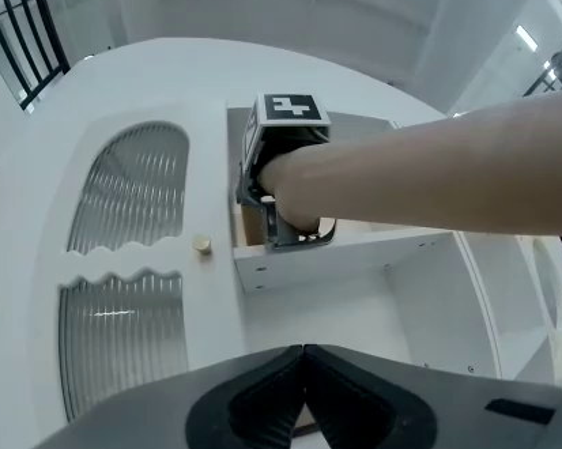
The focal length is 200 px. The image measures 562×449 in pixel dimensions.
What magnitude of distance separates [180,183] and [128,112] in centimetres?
24.8

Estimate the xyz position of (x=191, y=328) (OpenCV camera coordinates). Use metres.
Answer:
(-0.095, 0.106, 0.189)

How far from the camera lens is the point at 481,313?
0.24 meters

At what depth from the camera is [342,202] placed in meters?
0.15

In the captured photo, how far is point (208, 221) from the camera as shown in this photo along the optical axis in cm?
25.1

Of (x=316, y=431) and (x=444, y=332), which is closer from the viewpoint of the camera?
(x=316, y=431)

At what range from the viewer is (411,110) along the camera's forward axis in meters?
1.14

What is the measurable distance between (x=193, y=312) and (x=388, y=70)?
534.6 centimetres

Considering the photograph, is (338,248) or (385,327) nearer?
(338,248)

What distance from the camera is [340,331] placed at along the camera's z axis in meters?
0.42

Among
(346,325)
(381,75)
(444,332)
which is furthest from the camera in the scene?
(381,75)

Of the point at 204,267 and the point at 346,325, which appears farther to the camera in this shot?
the point at 346,325

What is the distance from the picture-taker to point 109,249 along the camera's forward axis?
0.723 feet

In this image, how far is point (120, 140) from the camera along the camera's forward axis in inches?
12.61

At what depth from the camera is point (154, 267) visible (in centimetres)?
21.6

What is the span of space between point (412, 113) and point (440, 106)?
415.9 centimetres

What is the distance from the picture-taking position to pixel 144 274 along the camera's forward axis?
0.698ft

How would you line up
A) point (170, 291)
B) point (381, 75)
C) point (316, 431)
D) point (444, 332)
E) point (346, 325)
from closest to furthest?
point (170, 291), point (316, 431), point (444, 332), point (346, 325), point (381, 75)

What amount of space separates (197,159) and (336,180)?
0.760 feet

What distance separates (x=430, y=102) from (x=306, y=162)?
18.159 feet

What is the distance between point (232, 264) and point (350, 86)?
4.486 ft

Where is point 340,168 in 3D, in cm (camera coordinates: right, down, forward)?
(4.3, -4.2, 14.6)

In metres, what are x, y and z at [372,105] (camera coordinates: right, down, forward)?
(0.502, -0.692, 1.038)
